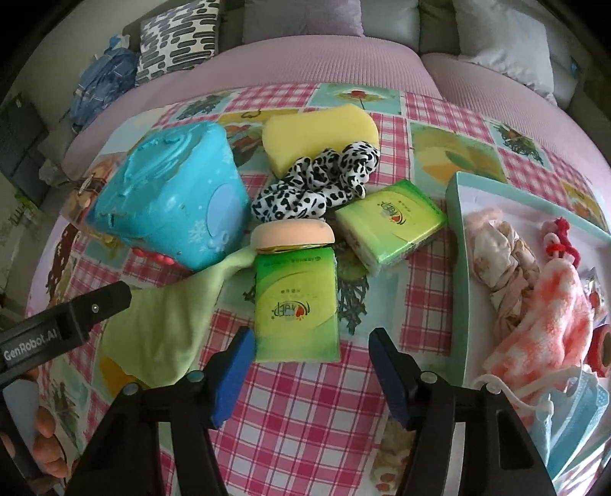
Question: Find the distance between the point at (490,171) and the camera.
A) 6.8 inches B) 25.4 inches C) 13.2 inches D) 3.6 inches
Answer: A

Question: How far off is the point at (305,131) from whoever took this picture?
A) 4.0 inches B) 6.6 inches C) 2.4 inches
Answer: B

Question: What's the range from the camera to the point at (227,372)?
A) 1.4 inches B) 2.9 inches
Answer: B

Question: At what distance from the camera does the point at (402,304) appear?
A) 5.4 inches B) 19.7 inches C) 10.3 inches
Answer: A

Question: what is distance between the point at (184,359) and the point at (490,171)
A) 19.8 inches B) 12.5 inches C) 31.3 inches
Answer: B

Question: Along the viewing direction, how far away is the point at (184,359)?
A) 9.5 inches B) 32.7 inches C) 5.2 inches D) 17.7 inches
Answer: C

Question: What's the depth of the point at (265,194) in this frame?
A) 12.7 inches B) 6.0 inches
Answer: B

